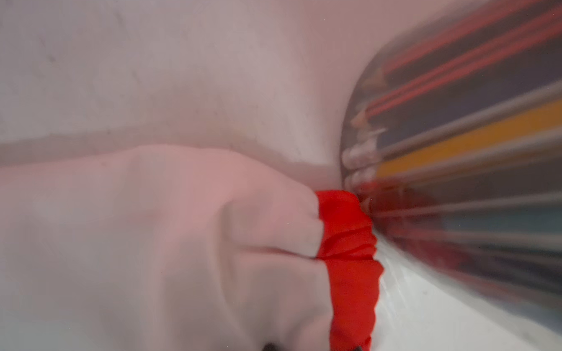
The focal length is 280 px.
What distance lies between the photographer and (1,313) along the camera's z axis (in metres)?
0.07

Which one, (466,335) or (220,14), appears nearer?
(220,14)

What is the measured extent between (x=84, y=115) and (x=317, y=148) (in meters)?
0.07

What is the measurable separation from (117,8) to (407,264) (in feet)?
0.39

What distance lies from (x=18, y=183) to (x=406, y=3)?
0.12 meters

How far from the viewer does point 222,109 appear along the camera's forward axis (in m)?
0.09

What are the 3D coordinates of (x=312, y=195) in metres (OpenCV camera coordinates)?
(0.009, 0.006, 0.080)

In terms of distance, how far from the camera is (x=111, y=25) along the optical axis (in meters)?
0.08

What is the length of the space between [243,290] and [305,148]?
45 millimetres

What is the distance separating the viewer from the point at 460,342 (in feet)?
0.37

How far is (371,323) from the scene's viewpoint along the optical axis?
7.9 cm

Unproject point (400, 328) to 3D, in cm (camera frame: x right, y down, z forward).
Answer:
(5.0, 5.9, 10.6)

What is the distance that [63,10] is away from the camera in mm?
80

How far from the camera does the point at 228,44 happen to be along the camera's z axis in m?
0.09

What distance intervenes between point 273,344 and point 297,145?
0.06 m

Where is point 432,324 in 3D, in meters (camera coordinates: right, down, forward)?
(0.065, 0.060, 0.110)

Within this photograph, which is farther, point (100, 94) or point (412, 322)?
point (412, 322)

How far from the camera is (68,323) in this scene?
74mm

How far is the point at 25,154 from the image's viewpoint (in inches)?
3.19

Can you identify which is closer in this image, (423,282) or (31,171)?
(31,171)
